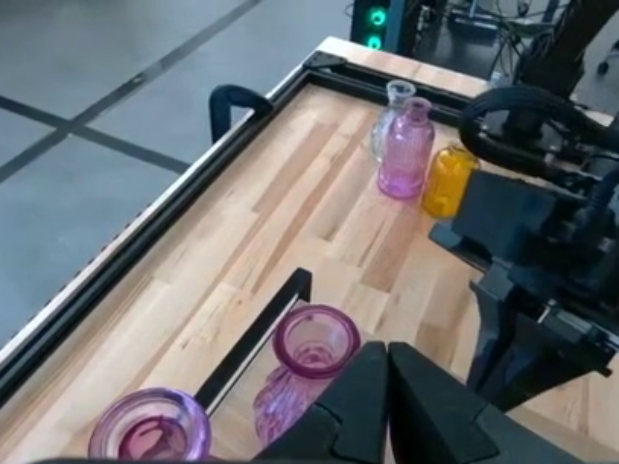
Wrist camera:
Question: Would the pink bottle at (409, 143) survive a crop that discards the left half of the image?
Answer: yes

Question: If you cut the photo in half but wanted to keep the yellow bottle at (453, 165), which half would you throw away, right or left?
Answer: left

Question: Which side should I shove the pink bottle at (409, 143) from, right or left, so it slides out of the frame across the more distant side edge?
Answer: right

